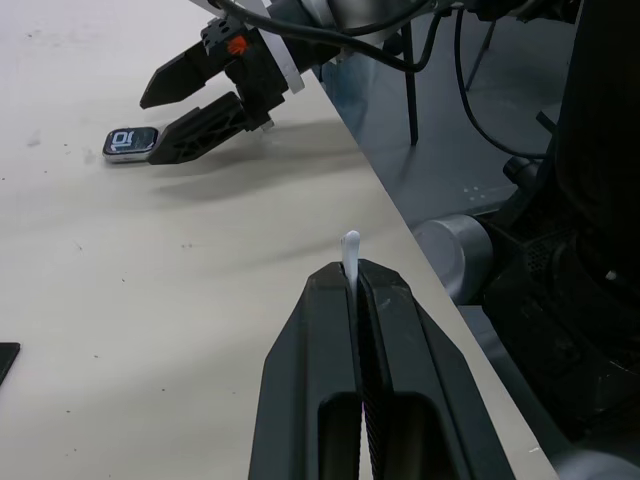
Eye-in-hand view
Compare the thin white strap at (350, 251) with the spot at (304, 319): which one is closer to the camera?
the spot at (304, 319)

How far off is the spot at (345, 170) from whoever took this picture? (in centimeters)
30.7 centimeters

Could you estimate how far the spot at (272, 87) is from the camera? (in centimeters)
25.5 centimeters

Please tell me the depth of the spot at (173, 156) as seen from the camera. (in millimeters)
278 millimeters

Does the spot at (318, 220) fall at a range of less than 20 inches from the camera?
yes

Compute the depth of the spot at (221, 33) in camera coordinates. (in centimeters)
24.0 centimeters

